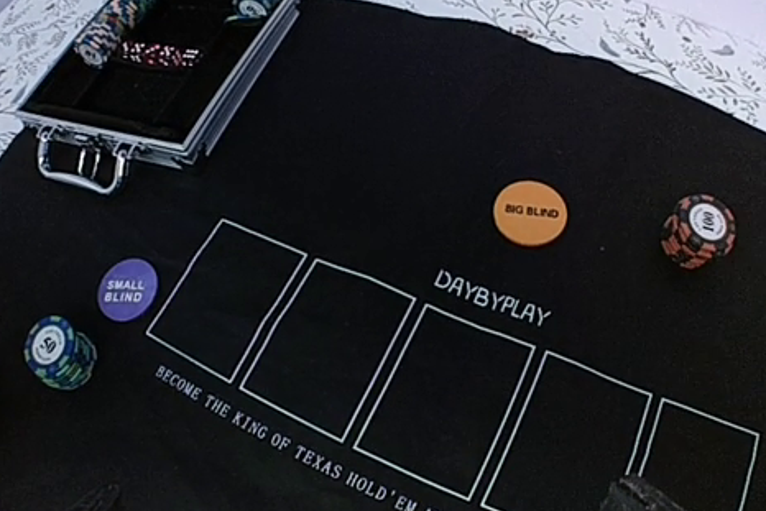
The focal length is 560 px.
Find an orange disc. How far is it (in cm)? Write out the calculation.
Position in the image: (530, 212)
Endpoints: (493, 213), (566, 213)
Apparent size = 566 − 493 = 73 px
Physical size ≈ 4.8 cm
Depth = focal length × physical size ÷ apparent size = 560 × 4.8 ÷ 73 = 36.8 cm
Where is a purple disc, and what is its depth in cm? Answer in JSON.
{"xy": [129, 286], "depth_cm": 35.9}
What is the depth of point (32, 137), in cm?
45.7
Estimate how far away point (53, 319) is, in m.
0.32
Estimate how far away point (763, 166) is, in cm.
34.8
